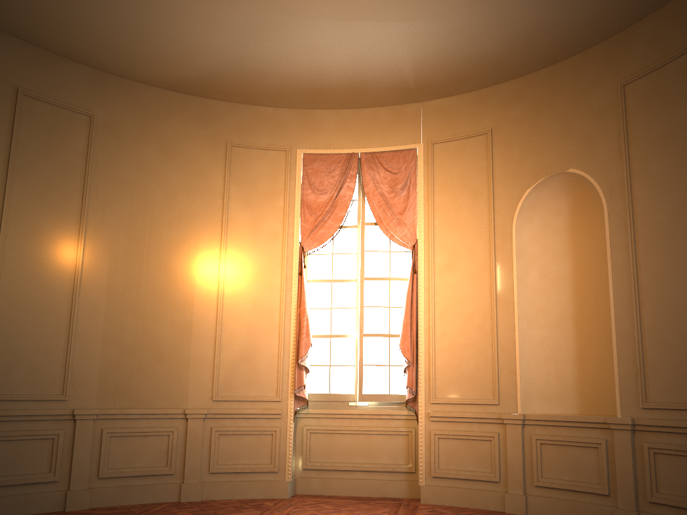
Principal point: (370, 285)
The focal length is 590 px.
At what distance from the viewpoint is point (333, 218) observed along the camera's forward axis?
6.56 m

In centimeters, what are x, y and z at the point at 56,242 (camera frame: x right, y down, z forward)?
(-294, -40, 556)

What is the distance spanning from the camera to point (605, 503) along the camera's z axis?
4.91 m

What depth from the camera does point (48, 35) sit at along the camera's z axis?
546cm

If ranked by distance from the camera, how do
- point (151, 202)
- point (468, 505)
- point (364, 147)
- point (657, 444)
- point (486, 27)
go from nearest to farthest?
point (657, 444), point (486, 27), point (468, 505), point (151, 202), point (364, 147)

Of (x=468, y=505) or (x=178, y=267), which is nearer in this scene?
(x=468, y=505)

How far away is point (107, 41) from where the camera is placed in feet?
18.2

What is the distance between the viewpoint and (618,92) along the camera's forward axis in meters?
5.23

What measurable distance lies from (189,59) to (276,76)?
0.86 m

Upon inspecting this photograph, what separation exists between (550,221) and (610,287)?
1149 millimetres

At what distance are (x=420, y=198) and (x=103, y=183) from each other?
324 cm

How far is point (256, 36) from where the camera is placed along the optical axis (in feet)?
17.9

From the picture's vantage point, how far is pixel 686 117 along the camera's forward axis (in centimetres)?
466

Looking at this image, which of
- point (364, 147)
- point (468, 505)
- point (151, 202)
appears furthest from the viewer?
point (364, 147)

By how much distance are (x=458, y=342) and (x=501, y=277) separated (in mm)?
785

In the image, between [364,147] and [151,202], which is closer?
[151,202]

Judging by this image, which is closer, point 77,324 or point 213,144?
point 77,324

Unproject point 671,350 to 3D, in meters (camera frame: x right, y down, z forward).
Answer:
(2.32, 0.51, 4.59)

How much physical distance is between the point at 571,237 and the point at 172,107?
4411mm

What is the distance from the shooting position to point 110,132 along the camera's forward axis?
6023 millimetres

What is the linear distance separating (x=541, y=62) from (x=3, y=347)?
5.60 m

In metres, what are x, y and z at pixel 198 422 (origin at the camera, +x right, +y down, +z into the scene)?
(-1.73, 1.38, 5.96)

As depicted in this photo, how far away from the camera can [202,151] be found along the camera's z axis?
21.2 ft
